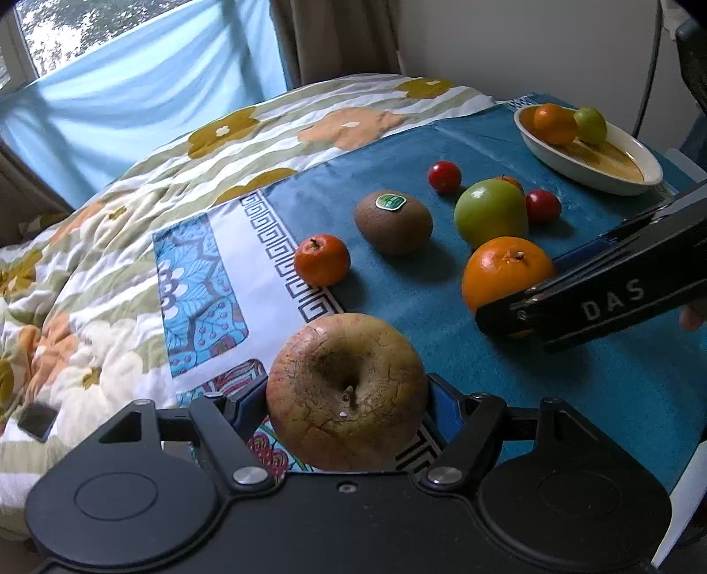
A hand reaching in from which edge of the photo is more likely to knock the white bowl at <548, 154>, left or right? right
Trimming one side off the image so that the green apple at <489, 210> stays in, which side goes, the left or right? left
